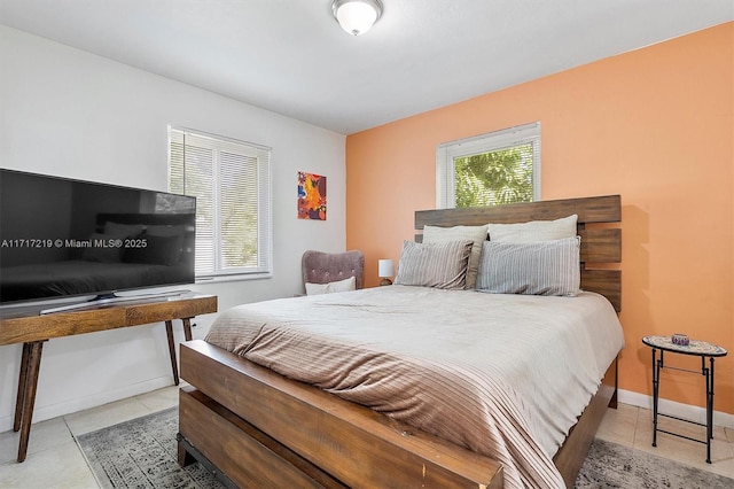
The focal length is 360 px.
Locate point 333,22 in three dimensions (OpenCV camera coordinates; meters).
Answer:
(-0.20, -1.34, 2.17)

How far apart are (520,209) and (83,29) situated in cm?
327

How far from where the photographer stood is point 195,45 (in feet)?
7.91

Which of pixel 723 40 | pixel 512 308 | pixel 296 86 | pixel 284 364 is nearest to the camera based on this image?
pixel 284 364

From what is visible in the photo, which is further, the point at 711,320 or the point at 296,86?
the point at 296,86

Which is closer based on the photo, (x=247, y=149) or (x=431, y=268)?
(x=431, y=268)

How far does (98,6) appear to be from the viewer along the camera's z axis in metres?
2.03

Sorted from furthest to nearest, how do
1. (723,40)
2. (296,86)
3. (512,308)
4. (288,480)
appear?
(296,86)
(723,40)
(512,308)
(288,480)

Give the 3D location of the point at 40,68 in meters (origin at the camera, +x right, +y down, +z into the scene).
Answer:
(-2.12, -1.14, 2.32)

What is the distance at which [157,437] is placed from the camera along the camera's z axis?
6.75 ft

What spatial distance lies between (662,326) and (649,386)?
0.42 m

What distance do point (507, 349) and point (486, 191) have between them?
2392mm

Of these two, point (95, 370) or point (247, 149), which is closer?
point (95, 370)

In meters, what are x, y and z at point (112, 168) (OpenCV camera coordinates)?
(-1.87, -0.56, 2.63)

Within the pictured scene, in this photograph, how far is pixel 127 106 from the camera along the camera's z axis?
8.83 feet

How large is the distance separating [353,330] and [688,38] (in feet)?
9.33

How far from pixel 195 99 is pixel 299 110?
0.96 m

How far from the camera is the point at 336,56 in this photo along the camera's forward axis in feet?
8.41

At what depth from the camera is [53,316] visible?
6.26 ft

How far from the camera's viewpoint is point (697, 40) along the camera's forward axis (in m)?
2.28

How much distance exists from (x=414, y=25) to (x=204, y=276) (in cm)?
253

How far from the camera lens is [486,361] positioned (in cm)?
105

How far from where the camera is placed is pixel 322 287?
3.63 meters
